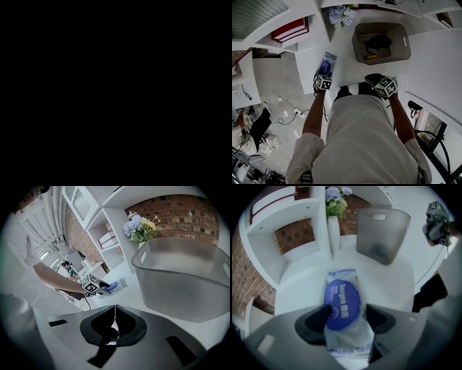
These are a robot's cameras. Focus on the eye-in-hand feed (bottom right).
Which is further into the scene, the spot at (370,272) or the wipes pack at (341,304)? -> The spot at (370,272) is further.
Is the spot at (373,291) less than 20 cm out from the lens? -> Yes
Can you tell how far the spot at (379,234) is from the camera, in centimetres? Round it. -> 16 cm or so.
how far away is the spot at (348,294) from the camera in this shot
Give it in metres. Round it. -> Looks like 0.11 m.
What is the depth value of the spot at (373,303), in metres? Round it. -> 0.12 m or so.
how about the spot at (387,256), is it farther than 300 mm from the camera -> No
